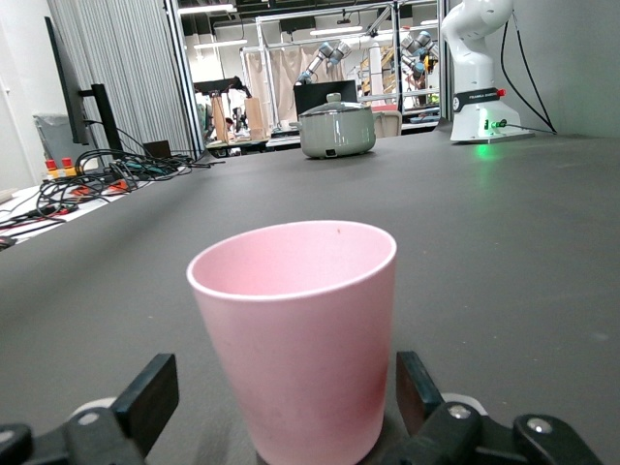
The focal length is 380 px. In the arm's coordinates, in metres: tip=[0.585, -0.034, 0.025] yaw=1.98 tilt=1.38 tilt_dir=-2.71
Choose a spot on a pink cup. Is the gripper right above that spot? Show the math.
Pink cup: at (295, 295)
Going straight down, the gripper lands at: (296, 415)
Offset right in the picture: about 0.014 m
Offset up in the picture: about -0.046 m, after correcting for the viewing angle (in raw pixels, the point is above the landing spot)
Picture right, in the arm's axes = (cos(yaw), sin(yaw)) = (cos(1.98), sin(1.98)) = (-0.398, 0.917)
Picture up, in the arm's axes = (-sin(yaw), cos(yaw)) = (-0.917, -0.398)
Move = offset right * picture right + offset up * picture up = 0.014 * (-0.398, 0.917) + (-0.046) * (-0.917, -0.398) = (0.037, 0.031) m
New position = tip + move = (0.585, -0.034) + (0.037, 0.031) = (0.622, -0.003) m
Distance to move = sqrt(0.037^2 + 0.031^2) = 0.048 m
Lined up (within 0.02 m)? 0.048 >= 0.02, so no
